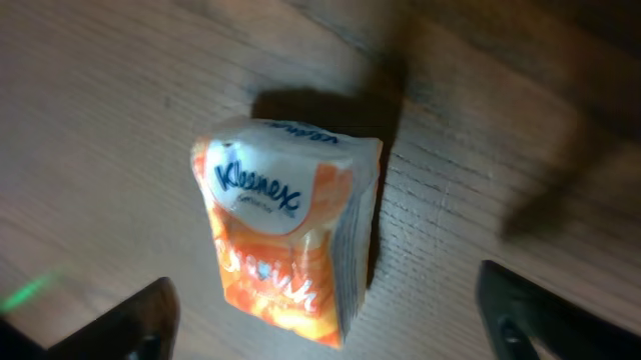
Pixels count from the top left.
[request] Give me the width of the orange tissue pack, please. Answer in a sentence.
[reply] The physical width of the orange tissue pack comes out to 5.5 centimeters.
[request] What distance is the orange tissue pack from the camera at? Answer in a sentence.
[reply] The z-distance from the camera to the orange tissue pack is 9.1 centimeters.
